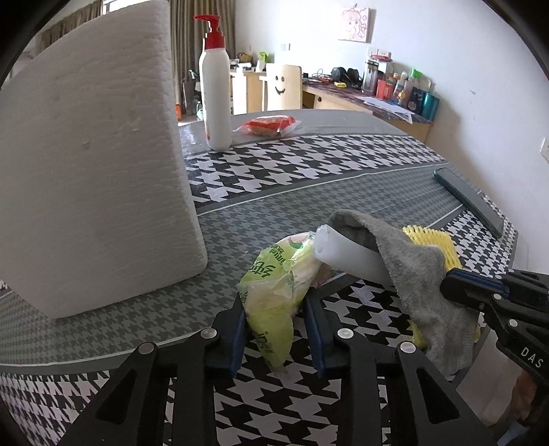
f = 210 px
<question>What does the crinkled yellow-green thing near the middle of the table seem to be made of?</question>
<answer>It looks like thin, shiny plastic or foil wrapping.</answer>
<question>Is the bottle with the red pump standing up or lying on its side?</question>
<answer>It is standing upright on the table.</answer>
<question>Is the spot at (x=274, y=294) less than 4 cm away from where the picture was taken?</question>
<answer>No</answer>
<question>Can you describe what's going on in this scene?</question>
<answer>A black gripper reaches in over a table with a black-and-white houndstooth pattern and grey stripes, near a crumpled yellow-green packet, with another black gripper at the right beside some grey and yellow cloth. A big grey panel-like object stands on the left, with a pump bottle and a red packet farther back. Behind the table there is a pale wall and a counter crowded with various items.</answer>
